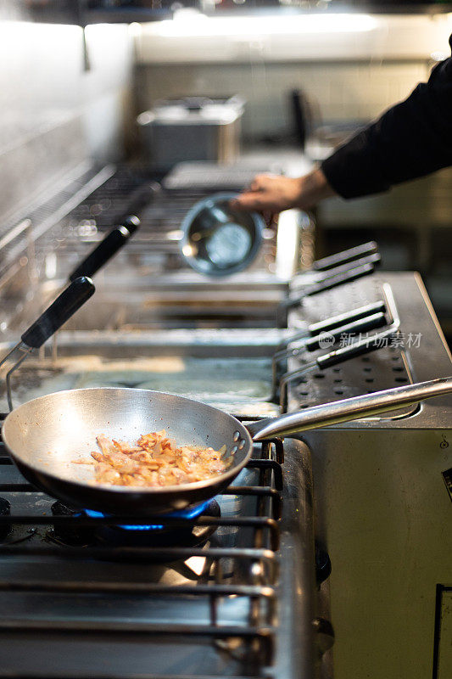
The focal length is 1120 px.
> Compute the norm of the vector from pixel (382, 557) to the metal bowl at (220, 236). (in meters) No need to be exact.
0.7 metres
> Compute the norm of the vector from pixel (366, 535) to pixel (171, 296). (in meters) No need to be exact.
0.7 metres
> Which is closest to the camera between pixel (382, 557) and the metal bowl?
Pixel (382, 557) is closest.
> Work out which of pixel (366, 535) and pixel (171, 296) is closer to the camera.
Pixel (366, 535).
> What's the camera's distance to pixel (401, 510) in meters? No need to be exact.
About 1.6 metres.
